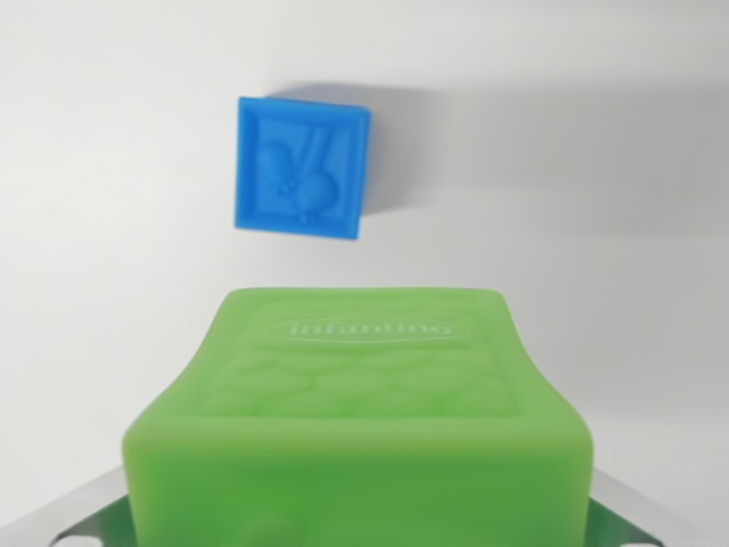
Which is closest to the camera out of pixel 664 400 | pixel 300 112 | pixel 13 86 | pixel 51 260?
pixel 300 112

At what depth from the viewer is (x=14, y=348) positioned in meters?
0.32

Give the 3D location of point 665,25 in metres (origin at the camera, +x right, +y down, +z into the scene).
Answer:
(0.136, -0.116, 0.270)

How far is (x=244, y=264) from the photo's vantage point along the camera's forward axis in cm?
30.4

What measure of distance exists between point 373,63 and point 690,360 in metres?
0.23

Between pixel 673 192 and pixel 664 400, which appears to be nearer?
pixel 673 192

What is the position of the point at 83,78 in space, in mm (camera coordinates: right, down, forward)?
(-138, -94, 278)

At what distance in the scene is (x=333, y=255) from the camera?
0.30 meters

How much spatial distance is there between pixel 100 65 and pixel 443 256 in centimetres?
19.1

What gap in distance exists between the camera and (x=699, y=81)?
0.28 m

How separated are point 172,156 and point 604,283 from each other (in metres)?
0.23

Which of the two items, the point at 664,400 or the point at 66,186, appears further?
the point at 664,400

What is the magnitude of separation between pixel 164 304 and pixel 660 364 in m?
0.27

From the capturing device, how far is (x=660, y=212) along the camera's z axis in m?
0.29

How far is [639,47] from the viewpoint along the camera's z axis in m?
0.27

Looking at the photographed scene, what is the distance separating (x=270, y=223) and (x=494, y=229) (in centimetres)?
11.8

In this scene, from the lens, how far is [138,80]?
0.911 ft

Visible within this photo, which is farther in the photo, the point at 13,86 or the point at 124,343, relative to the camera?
the point at 124,343

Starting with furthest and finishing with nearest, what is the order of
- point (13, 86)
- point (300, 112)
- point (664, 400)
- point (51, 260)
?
point (664, 400), point (51, 260), point (13, 86), point (300, 112)

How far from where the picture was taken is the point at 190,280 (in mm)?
307

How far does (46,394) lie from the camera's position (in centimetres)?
32.7

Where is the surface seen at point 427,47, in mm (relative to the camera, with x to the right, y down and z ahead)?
(26, -107, 273)

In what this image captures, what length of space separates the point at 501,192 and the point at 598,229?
5.4 cm
